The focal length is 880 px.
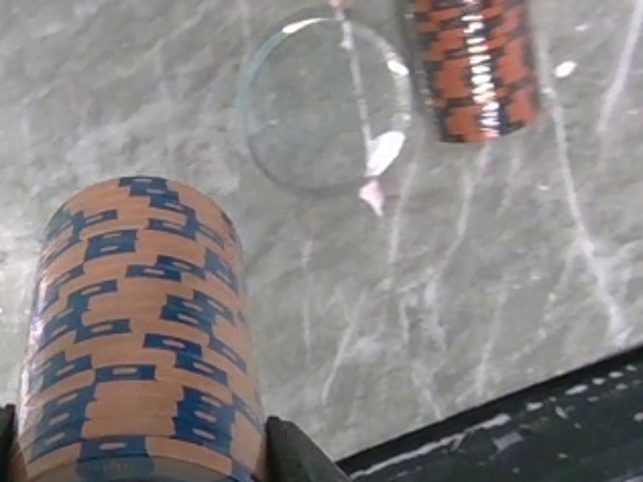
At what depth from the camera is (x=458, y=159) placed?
35.8 centimetres

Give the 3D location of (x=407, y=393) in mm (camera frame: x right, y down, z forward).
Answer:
(36, 66, 384)

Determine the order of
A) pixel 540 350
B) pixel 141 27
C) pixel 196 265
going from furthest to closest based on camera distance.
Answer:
1. pixel 540 350
2. pixel 141 27
3. pixel 196 265

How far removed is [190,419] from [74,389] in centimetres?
1.8

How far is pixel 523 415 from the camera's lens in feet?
1.34

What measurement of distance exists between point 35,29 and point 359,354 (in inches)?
7.09

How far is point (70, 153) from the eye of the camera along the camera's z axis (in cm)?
30.0

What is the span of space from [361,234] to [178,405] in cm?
23.8

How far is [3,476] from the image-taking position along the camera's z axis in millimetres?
116

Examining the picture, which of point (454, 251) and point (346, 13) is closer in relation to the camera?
point (346, 13)

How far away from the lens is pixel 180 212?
0.16 meters

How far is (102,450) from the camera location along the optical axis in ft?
0.36

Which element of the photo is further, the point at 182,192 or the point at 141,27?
the point at 141,27

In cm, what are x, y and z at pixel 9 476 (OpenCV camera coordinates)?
(-4.4, 3.3, 11.6)

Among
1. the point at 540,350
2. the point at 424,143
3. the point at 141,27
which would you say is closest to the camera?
the point at 141,27

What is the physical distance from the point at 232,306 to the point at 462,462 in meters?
0.28

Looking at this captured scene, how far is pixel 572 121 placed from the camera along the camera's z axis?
37.1 centimetres

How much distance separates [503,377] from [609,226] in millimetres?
77

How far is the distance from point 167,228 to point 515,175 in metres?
0.24

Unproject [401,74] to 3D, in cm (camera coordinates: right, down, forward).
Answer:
(2.7, -5.9, 33.1)

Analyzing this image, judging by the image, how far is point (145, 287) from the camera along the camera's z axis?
136 mm

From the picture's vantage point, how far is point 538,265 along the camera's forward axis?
387 mm

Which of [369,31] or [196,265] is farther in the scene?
[369,31]
